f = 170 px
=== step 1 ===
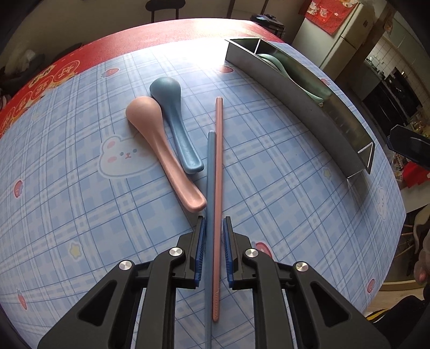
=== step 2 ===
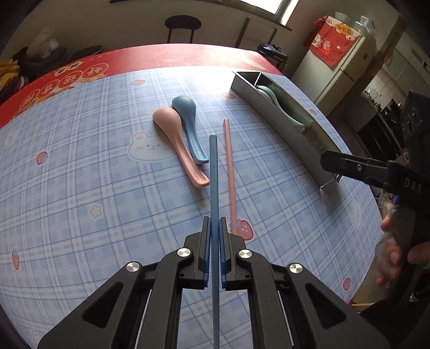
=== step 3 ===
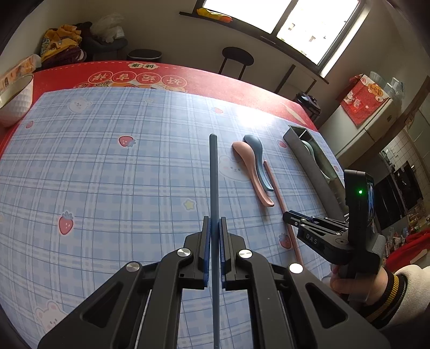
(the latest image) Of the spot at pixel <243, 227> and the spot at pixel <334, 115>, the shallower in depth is the spot at pixel <243, 227>.
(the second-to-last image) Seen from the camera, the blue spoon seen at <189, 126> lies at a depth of 0.217 m.
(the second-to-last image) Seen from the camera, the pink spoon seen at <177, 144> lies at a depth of 0.198 m.
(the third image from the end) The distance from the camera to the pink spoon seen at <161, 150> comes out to 0.138 m.
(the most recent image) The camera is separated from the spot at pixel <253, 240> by 0.220 m.
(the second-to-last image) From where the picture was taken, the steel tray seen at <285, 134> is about 0.259 m away.
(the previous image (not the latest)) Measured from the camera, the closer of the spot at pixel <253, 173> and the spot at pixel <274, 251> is the spot at pixel <274, 251>.
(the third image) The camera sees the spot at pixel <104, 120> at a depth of 0.238 m.
